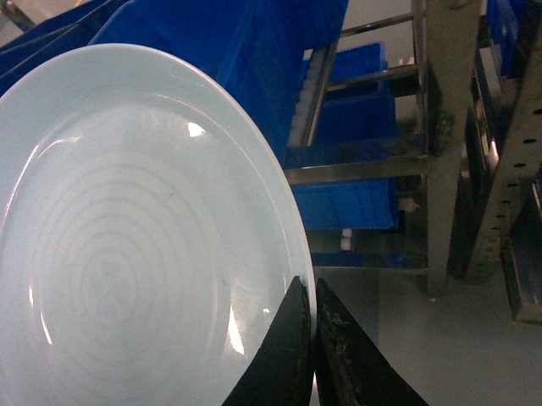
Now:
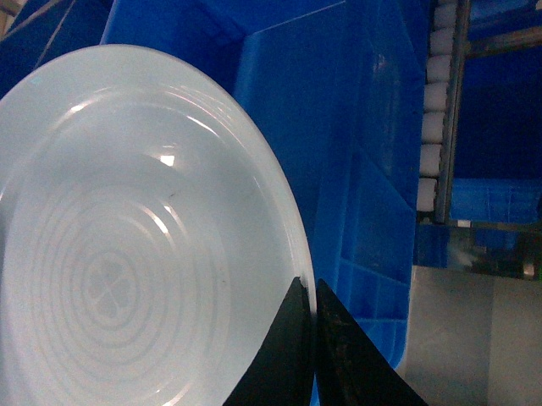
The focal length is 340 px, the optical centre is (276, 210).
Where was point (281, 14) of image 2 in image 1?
[219, 56]
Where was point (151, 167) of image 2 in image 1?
moved
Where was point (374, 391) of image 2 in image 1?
on the gripper
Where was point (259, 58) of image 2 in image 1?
hidden
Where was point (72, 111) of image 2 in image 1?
moved
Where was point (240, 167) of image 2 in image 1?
moved
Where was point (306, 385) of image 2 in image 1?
on the gripper
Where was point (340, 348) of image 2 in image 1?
on the gripper
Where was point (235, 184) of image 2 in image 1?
moved
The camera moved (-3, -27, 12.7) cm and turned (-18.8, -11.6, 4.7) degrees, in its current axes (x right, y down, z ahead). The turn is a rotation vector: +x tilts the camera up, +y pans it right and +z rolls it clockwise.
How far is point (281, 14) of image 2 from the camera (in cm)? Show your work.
Same point in image 1: (219, 56)
Lens distortion: small
With the camera's turn undone = (219, 56) rotated by (18.8, 11.6, -4.7) degrees = (263, -100)
Shift in y = -100 - 14 = -114 px
Pixels from centre = -100 - 210 = -310 px
Depth = (focal length * move down - pixels from centre * move ahead) / shift = (340 * (-27) - (-310) * 12.7) / (-114) = (-9180 - (-3937)) / (-114) = -5243 / (-114) = 46.0 cm
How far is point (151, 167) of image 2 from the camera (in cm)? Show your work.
Same point in image 1: it moved, so can't triangulate
Estimated depth ≈ 13.0 cm
